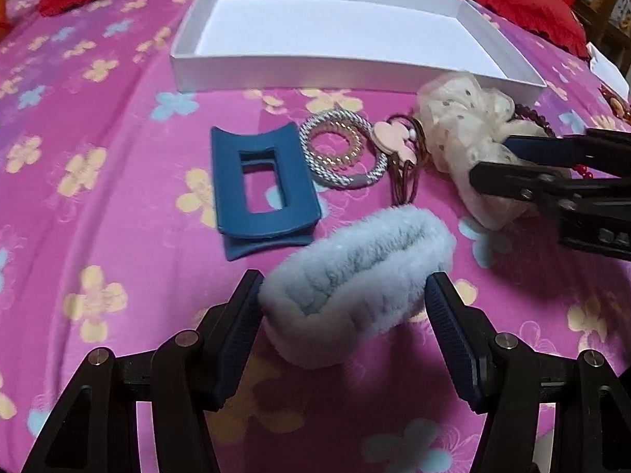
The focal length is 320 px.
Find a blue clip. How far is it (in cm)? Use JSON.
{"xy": [246, 231], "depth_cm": 13.4}
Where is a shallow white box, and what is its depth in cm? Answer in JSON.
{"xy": [255, 28], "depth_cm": 27.4}
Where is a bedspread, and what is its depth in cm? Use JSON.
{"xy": [77, 235], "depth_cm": 13.3}
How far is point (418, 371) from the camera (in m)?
0.13
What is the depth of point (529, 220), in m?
0.20
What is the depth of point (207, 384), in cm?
6.4
